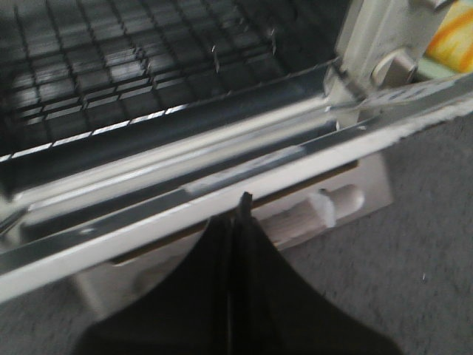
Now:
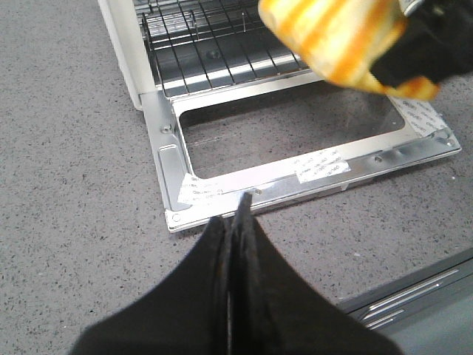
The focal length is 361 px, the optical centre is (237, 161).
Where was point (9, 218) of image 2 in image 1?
out of view
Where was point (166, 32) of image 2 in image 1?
[38, 95]
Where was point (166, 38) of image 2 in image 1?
[38, 104]
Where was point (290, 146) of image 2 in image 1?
hidden
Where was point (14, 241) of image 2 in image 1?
out of view
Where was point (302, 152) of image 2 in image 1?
hidden
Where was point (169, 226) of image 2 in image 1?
out of view
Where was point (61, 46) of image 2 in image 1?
out of view
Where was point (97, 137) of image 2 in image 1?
out of view
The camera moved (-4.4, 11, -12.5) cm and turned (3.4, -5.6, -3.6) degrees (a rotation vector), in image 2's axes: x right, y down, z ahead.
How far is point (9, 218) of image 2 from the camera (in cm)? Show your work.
Same point in image 1: out of view, so can't triangulate
Depth ≈ 34.9 cm
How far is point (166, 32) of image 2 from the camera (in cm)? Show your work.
Same point in image 1: (38, 95)
Lens distortion: small
Corrected for the turn = (38, 95) rotated by (-3.4, 5.6, 3.6) degrees = (87, 109)
Parallax in x = 87 − 166 = -79 px
Pixels from centre = 87 − 237 = -150 px
Depth = (focal length × move right − pixels from centre × move ahead) ÷ parallax = (361 × (-4.4) − (-150) × (-12.5)) ÷ (-79) = (-1588.4 − 1875) ÷ (-79) = -3463.4 ÷ (-79) = 43.8 cm
